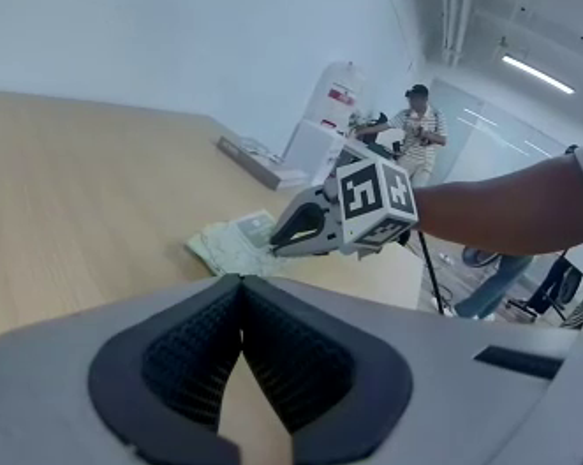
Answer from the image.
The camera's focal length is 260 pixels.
[INFO] range to point 405,185: 31.2 cm
[INFO] range to the pack located at 235,243: 37.6 cm
[INFO] range to point 27,7: 28.8 cm
